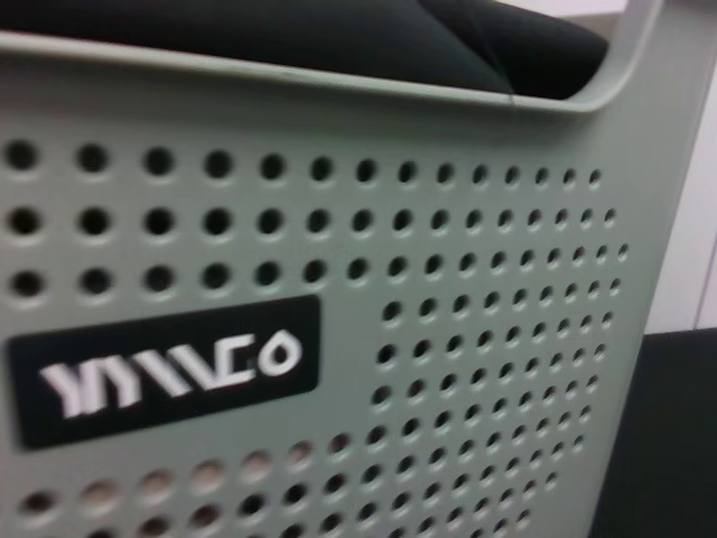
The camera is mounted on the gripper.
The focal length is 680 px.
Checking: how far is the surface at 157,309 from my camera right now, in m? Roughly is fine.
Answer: 0.12 m
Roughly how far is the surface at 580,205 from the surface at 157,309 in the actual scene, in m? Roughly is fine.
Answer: 0.11 m
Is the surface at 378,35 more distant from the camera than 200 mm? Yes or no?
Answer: No
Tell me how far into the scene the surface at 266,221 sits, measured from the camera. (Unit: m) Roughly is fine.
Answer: 0.13 m
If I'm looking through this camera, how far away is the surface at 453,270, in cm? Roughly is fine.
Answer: 16 cm
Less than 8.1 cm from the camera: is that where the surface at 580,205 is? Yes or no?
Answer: No
